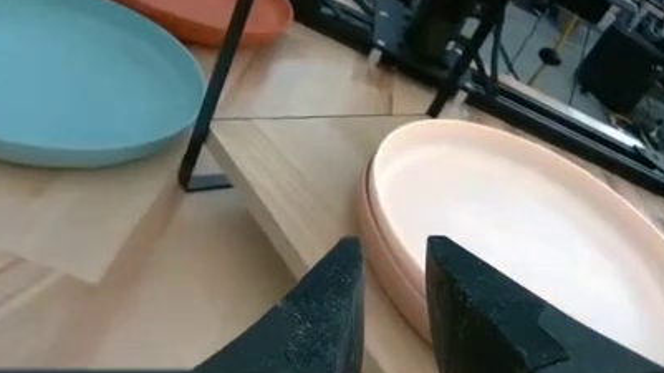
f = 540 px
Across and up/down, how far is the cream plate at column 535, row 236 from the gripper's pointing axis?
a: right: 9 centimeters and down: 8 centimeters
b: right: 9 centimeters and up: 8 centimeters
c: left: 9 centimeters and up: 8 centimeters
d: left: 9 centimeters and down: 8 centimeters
a
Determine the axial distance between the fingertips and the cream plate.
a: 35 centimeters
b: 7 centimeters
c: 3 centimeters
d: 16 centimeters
d
